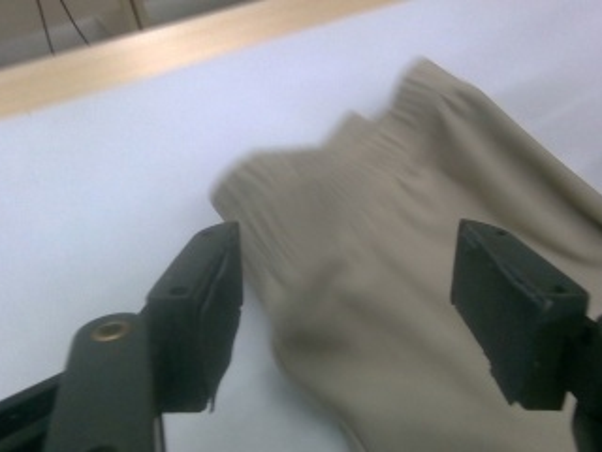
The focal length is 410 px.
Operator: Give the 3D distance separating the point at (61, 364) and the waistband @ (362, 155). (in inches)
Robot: 5.9 in
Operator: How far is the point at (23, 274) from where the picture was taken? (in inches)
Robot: 6.6 in
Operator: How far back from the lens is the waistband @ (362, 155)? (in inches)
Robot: 7.7 in
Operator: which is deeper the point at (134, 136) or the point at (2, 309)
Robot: the point at (134, 136)
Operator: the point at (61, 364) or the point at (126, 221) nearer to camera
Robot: the point at (61, 364)
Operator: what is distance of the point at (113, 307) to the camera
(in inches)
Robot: 6.2 in
